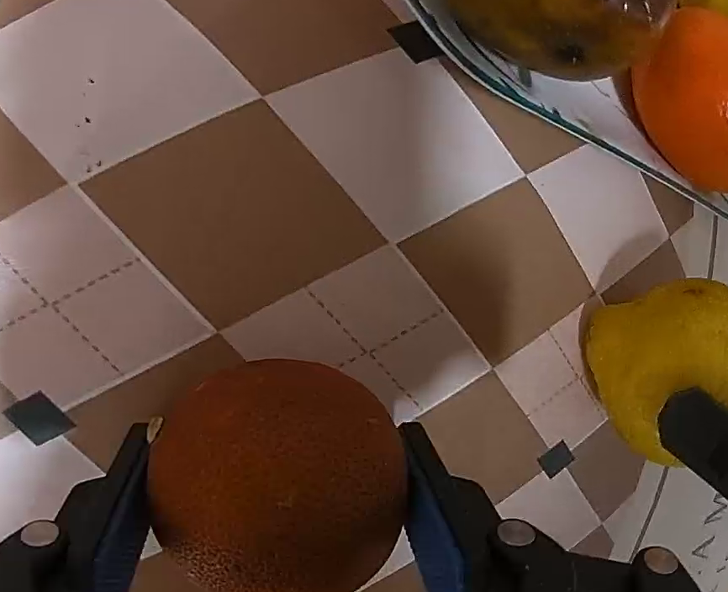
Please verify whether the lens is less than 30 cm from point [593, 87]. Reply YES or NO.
YES

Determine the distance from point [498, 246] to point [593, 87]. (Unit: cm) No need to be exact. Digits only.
6

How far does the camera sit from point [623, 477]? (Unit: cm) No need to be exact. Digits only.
19

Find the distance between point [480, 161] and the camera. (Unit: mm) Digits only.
145

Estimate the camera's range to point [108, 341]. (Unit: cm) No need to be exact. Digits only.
11

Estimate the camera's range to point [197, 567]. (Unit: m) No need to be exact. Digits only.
0.08

